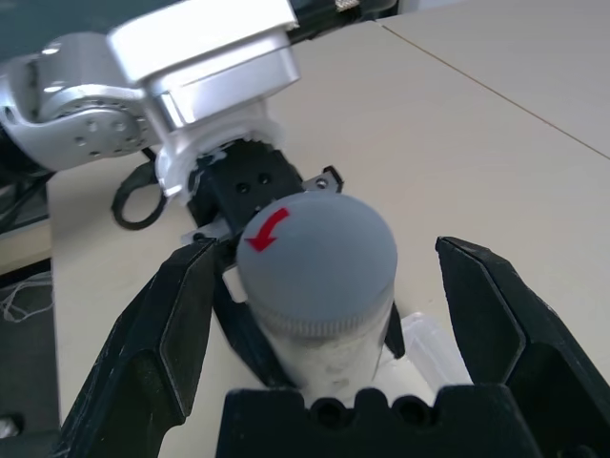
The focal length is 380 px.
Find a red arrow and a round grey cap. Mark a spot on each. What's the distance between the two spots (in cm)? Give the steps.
Red arrow: at (263, 239), depth ≈ 12.5 cm
Round grey cap: at (318, 258), depth ≈ 11.7 cm
Gap in the image plane ≈ 1.9 cm
Depth gap = 12.5 − 11.7 = 0.8 cm
Distance = √(gap in the image plane² + depth gap²) = √(1.9² + 0.8²) = 2.1 cm
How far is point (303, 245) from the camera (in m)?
0.121
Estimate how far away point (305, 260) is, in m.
0.117
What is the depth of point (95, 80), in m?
0.203
